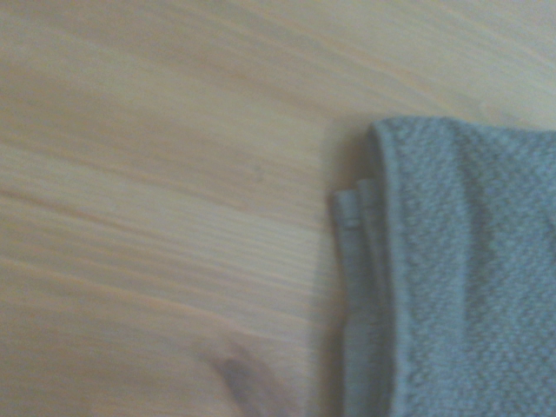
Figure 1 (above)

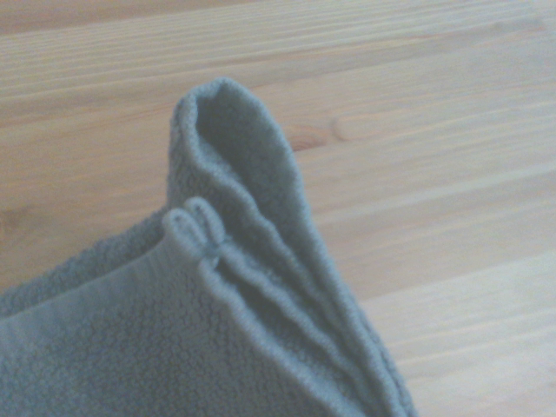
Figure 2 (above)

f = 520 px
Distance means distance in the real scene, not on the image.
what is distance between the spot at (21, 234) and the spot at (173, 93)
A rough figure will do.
11 cm.
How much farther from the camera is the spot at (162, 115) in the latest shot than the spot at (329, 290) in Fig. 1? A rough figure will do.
7 cm.
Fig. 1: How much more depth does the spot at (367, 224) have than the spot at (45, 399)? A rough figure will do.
5 cm.
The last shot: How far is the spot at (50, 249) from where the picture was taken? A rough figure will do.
26 cm.
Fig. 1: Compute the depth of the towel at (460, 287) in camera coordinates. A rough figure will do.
21 cm.
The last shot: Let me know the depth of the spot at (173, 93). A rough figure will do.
29 cm.
